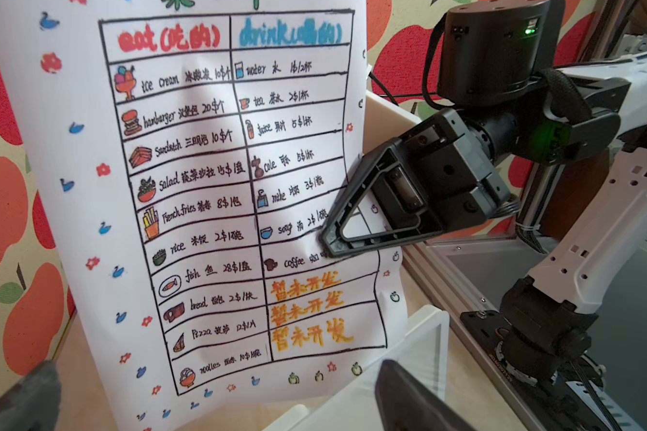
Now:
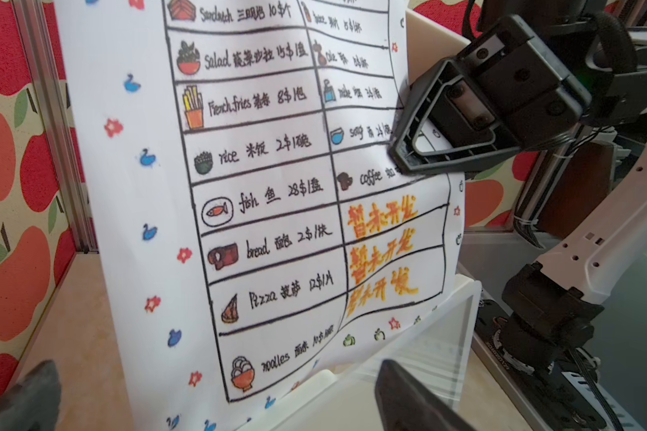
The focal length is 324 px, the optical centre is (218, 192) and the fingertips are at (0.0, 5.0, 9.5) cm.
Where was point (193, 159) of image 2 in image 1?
[152, 258]
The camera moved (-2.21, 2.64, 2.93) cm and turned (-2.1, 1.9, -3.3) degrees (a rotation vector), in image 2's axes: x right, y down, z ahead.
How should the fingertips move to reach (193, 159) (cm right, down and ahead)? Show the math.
Same point in image 1: (152, 258)
Lens distortion: small, but non-square pixels can throw off triangulation
Estimated depth ~ 12.9 cm
Right of the camera = (x - centre x) * depth / focal length = (193 - 218) * 12.9 / 324 = -1.0 cm
Down from the camera = (y - centre y) * depth / focal length = (159 - 192) * 12.9 / 324 = -1.3 cm
From the fingertips = (right, down, depth) - fingertips = (-1.0, -1.3, 12.9) - (0.0, 5.0, 9.5) = (-1.0, -6.3, 3.4) cm
Is that point where the fingertips would close? no
